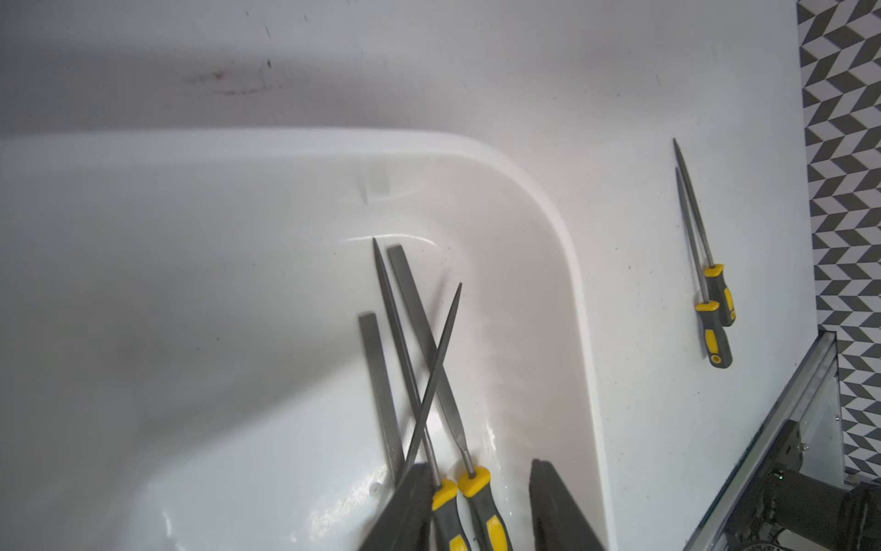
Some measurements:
hand lateral shift for the thin grey shaft near [414, 306] (centimetres; positive means right) = -2
remaining TCP advance to the thin grey shaft near [414, 306] (centimetres) = 8
